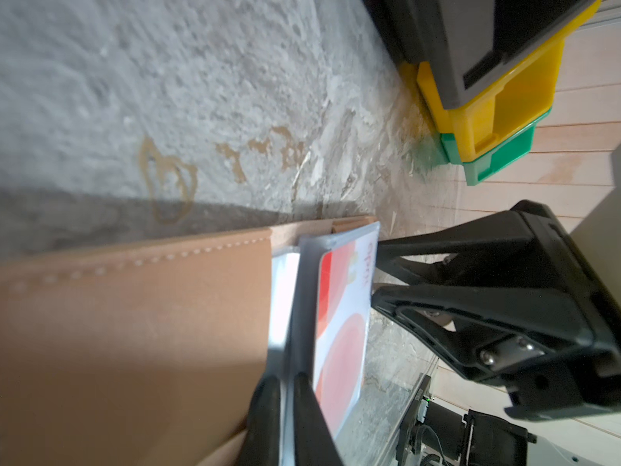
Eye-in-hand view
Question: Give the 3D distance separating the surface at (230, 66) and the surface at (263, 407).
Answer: 87 mm

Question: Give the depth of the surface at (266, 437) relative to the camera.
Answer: 64 mm

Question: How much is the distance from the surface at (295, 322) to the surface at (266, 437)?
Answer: 31 mm

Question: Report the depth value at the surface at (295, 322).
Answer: 88 mm

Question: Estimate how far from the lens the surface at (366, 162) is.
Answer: 144 mm

